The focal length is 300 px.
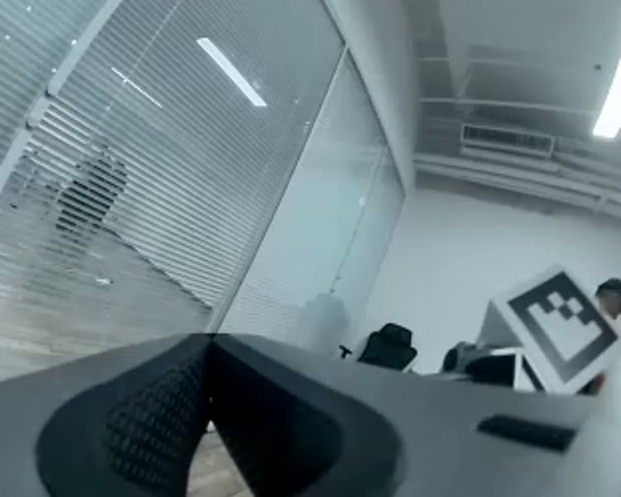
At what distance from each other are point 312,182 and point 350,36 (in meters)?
1.030

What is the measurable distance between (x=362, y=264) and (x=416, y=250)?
1.105 metres

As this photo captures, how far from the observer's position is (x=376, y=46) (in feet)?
7.054

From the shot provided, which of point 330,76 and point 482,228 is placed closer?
point 330,76

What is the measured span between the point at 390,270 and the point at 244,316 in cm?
264.6

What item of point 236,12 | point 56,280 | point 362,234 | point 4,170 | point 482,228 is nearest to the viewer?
point 4,170

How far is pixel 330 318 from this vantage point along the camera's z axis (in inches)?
115.06

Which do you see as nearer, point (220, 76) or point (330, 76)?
point (220, 76)

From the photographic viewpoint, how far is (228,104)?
1100 mm

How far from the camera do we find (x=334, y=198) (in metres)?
2.198

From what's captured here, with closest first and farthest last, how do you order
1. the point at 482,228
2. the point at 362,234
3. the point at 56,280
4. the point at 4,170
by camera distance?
the point at 4,170
the point at 56,280
the point at 362,234
the point at 482,228

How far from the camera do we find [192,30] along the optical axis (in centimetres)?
83.5

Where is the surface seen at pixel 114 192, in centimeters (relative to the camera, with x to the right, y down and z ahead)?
(-61.1, -16.2, 80.5)

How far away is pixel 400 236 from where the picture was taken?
404.9 centimetres

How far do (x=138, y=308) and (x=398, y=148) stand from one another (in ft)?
9.688

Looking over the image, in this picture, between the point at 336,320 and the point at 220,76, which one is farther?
the point at 336,320

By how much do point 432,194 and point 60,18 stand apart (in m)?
4.311

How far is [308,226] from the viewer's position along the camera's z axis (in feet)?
6.520

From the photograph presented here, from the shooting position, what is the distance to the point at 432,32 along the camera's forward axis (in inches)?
106.02

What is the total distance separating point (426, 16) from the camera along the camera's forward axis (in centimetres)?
252.9

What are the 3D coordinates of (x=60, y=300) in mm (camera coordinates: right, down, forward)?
(-764, 209, 752)

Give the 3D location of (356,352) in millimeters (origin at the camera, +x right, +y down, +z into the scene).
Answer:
(570, 1229, 3767)

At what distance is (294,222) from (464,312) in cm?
282.4
